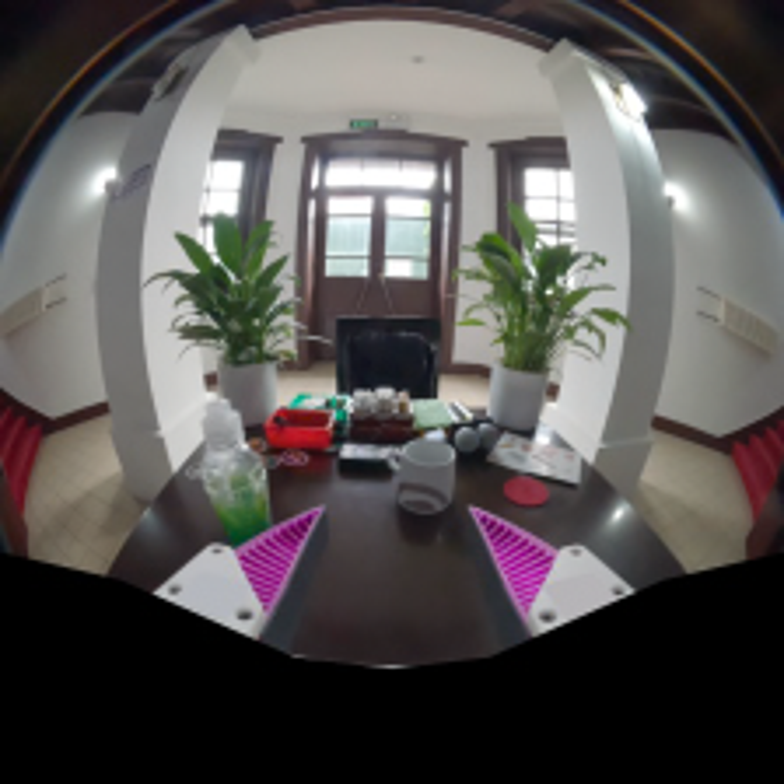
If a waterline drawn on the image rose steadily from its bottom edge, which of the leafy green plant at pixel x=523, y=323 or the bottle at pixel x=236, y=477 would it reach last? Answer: The leafy green plant.
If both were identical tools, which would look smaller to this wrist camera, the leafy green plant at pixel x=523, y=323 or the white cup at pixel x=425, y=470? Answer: The leafy green plant.
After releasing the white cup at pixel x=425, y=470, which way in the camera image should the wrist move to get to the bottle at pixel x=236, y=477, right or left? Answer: Left.
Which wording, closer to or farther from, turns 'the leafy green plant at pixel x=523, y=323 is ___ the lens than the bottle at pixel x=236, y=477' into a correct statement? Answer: Farther from.
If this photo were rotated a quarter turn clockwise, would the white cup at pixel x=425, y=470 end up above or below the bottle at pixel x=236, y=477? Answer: Below.
